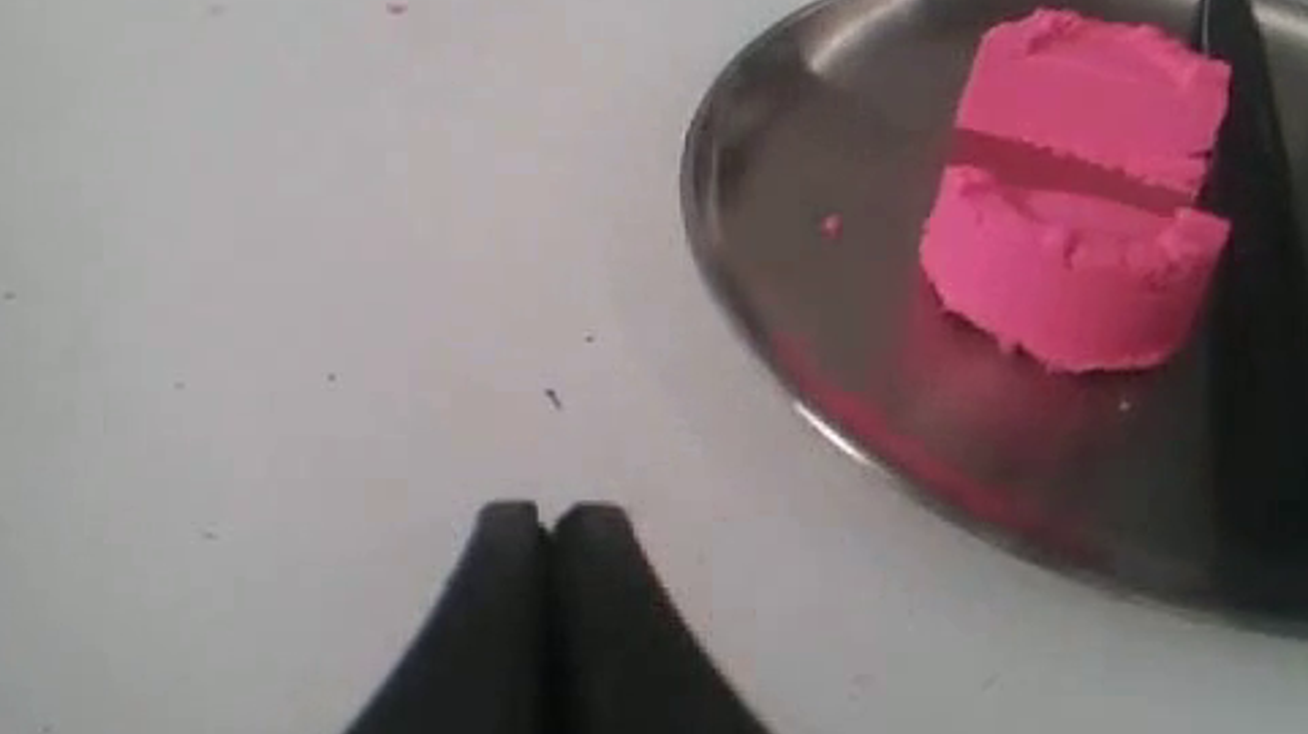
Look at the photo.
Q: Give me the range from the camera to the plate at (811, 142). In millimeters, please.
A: 392 mm
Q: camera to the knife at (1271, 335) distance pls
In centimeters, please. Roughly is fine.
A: 34 cm
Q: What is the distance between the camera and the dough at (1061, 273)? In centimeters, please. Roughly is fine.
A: 31 cm
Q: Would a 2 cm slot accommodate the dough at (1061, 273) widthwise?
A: no
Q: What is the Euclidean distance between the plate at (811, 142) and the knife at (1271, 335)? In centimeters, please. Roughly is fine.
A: 13 cm
